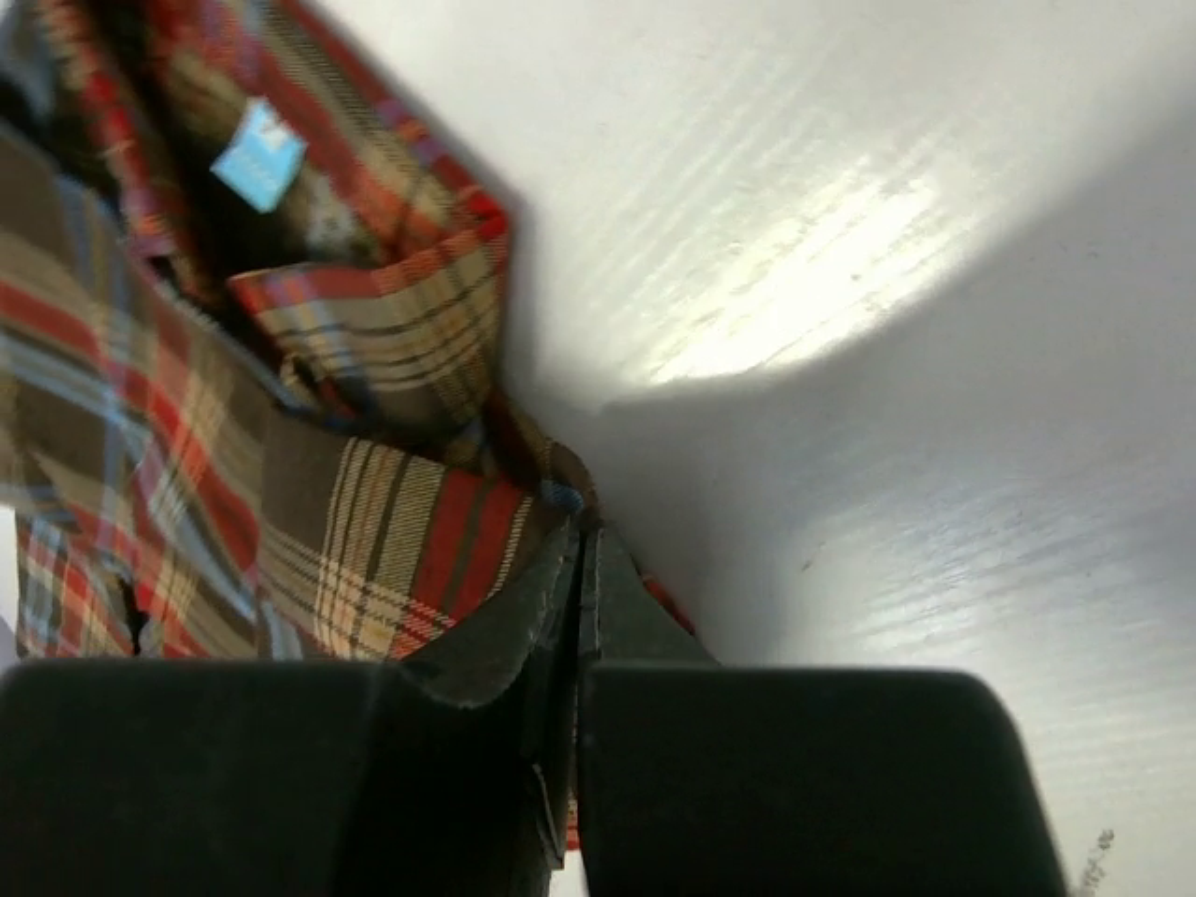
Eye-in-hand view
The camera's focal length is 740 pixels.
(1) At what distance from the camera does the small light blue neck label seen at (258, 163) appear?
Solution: 20.3cm
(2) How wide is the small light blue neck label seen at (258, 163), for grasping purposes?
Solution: 2.1cm
